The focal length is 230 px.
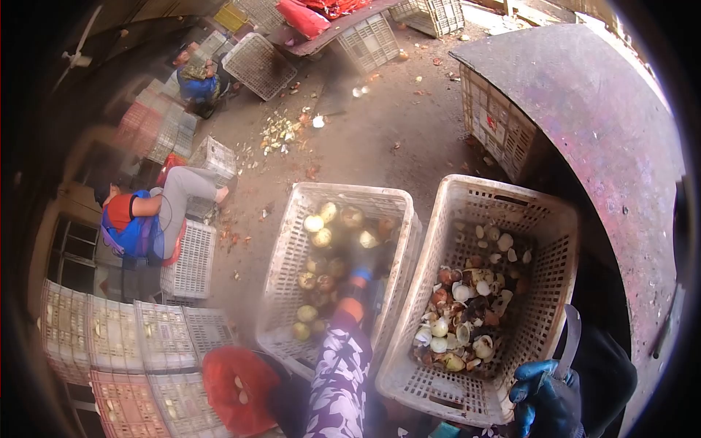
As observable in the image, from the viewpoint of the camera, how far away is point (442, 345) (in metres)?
0.565

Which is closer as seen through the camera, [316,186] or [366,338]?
[366,338]

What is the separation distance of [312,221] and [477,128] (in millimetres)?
627

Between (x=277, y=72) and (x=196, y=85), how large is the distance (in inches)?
37.39

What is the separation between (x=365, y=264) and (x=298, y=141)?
2.912 feet

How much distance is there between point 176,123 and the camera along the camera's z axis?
1.938 m

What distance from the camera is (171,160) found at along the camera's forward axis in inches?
55.81

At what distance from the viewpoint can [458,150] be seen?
72.6 cm

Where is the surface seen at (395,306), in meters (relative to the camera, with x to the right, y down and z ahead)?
(0.116, 0.191, 0.538)

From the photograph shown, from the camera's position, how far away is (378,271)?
0.501 metres

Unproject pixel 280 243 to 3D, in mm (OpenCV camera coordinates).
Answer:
(-197, 37, 629)

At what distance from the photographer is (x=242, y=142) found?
4.790 feet

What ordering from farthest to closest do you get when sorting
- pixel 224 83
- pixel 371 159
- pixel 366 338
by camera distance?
pixel 224 83 → pixel 371 159 → pixel 366 338

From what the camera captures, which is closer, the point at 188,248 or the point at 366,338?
the point at 366,338

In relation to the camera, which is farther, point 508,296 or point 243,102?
point 243,102

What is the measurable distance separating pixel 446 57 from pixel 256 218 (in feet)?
4.488

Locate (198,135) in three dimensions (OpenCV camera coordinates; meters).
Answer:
(-1.846, -1.167, 2.122)

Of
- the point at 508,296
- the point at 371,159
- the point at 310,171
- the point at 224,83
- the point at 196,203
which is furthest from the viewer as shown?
the point at 224,83

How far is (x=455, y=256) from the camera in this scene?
0.650 m

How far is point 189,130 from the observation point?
7.219ft

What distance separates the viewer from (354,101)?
3.287 ft

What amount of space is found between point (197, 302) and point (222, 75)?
205.7cm

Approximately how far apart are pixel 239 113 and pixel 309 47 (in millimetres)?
1233
